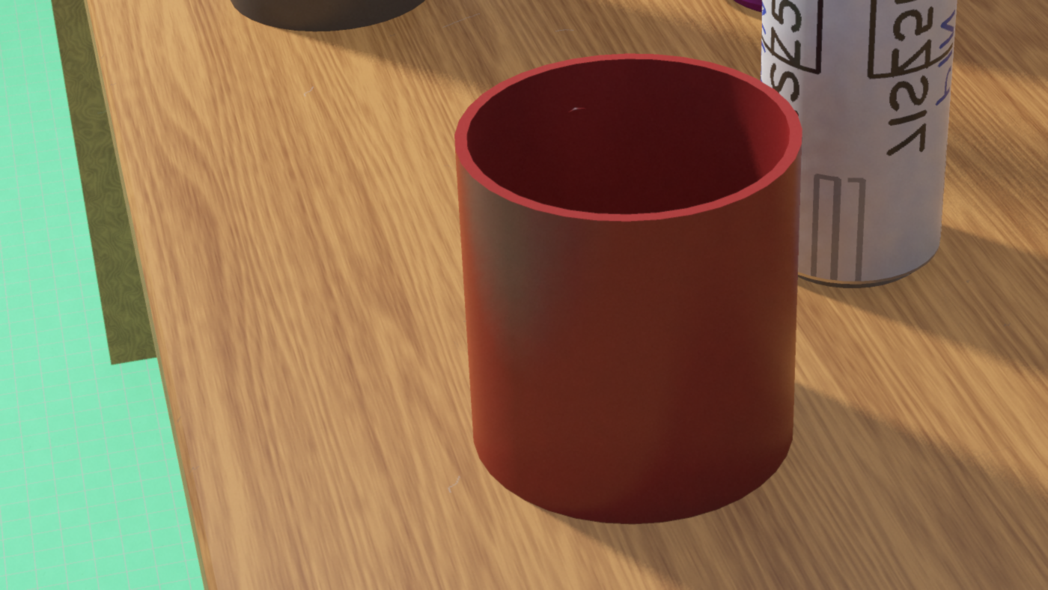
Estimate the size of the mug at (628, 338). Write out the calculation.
Actual span ≈ 12.1 cm
Endpoints: (628, 54), (628, 523)
Span in pixels = 523 − 54 = 469 px
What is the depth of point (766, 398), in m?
0.57
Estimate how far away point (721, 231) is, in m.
0.53
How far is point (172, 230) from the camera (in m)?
0.70
